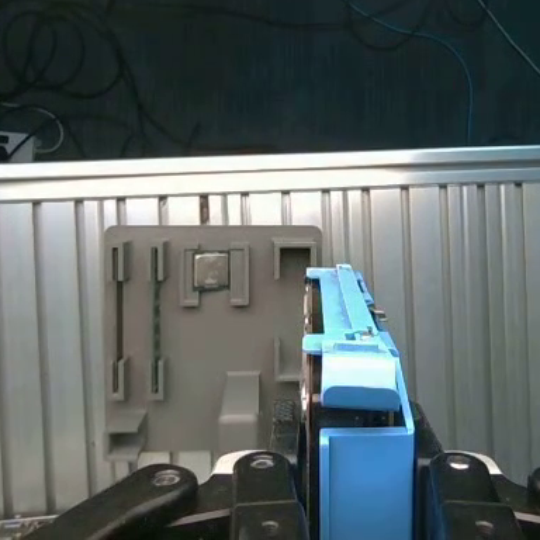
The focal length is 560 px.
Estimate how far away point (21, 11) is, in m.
1.35
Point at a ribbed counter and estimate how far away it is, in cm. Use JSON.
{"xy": [7, 329], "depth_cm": 52.9}
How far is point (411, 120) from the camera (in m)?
1.42
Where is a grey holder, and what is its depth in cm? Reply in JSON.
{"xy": [220, 342], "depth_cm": 53.5}
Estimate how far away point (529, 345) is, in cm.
57.0
